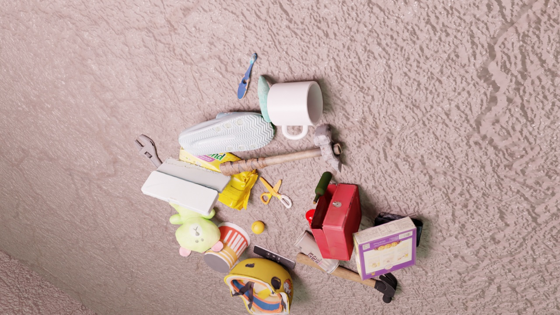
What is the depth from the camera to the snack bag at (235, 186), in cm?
113.0
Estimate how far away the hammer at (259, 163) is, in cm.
97.6
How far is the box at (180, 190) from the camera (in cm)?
103.2
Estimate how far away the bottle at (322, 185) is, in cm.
97.1
